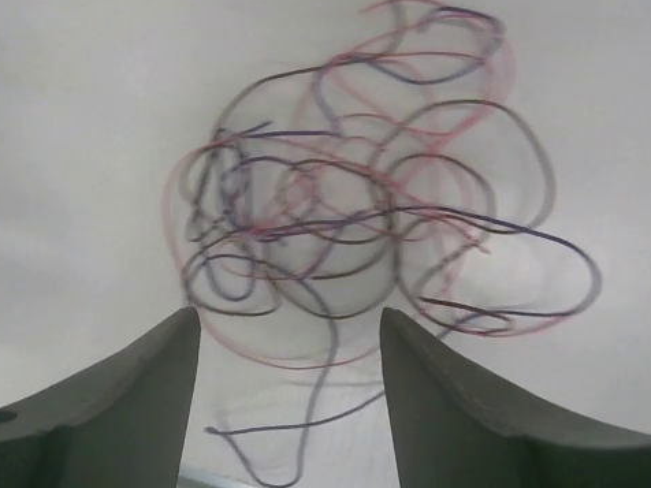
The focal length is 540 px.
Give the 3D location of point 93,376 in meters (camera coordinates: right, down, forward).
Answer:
(-0.042, 0.024, 0.091)

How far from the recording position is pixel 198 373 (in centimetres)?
30.7

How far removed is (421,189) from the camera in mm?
288

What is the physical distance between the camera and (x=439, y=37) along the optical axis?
0.285 meters

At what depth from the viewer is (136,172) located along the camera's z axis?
0.305 m

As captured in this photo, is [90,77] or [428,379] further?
[90,77]

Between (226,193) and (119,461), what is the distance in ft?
0.760

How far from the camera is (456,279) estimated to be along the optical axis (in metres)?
0.288

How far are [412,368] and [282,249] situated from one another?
193 millimetres

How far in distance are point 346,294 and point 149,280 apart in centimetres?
11.7

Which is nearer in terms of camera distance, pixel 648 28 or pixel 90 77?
pixel 648 28

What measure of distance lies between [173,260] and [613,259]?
23.8cm

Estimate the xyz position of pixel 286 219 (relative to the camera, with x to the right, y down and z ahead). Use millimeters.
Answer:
(-22, -14, 297)

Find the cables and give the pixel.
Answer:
(359, 219)

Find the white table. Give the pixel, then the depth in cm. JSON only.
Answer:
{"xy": [15, 95], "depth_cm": 31.0}

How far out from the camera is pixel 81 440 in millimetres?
65

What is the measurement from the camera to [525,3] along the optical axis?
28.0 centimetres

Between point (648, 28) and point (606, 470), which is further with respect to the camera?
point (648, 28)

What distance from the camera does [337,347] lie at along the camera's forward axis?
11.69 inches
